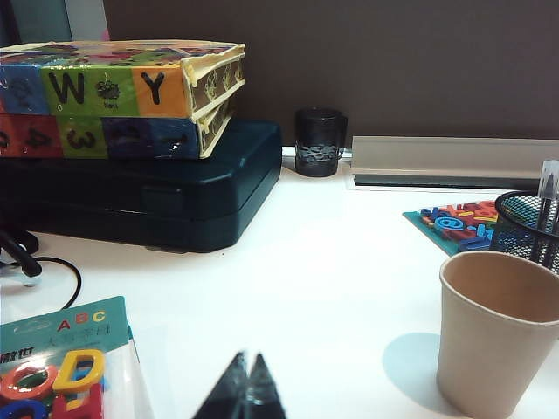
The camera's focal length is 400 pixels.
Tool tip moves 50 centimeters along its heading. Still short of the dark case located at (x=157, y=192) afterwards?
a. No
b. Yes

a.

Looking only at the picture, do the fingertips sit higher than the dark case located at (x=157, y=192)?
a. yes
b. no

b.

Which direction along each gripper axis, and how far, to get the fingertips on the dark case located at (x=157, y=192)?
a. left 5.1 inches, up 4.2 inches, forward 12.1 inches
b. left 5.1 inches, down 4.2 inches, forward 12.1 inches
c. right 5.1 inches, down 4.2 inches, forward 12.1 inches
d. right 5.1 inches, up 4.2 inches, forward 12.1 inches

b.

